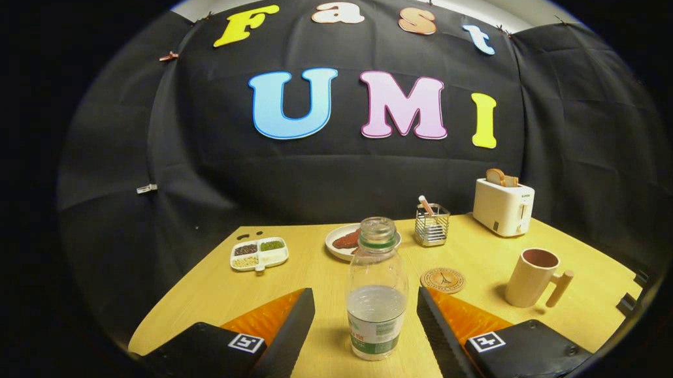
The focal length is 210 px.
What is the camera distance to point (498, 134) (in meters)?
0.785

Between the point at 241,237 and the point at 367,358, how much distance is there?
0.555 m

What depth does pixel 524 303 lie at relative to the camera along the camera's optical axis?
0.193 metres

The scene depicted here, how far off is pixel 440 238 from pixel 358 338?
406 millimetres

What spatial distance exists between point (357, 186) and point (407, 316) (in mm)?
537

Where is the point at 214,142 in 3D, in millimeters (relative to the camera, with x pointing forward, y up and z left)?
(668, 196, 445)

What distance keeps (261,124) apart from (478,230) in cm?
81.1

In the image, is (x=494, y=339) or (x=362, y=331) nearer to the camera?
(x=494, y=339)

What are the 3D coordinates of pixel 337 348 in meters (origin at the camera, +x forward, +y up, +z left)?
(0.207, -0.240, 0.010)

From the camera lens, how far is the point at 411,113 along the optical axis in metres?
0.720

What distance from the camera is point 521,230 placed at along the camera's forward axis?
0.443 metres

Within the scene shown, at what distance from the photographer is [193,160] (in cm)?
67.2

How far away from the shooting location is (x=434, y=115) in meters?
0.730

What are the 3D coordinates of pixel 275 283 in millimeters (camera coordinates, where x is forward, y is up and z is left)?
(383, -212, 131)

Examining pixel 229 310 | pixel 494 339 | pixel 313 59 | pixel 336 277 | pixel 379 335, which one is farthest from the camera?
pixel 313 59

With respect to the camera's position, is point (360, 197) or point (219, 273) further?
point (360, 197)

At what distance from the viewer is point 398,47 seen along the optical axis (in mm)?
676

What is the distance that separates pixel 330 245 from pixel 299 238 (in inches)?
4.55

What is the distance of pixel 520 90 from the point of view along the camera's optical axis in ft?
2.491

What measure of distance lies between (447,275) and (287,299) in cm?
35.2

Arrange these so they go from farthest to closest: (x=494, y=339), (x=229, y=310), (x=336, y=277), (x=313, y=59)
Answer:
1. (x=313, y=59)
2. (x=336, y=277)
3. (x=229, y=310)
4. (x=494, y=339)

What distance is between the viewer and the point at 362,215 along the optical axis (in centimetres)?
75.9

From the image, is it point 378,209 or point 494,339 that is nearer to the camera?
point 494,339
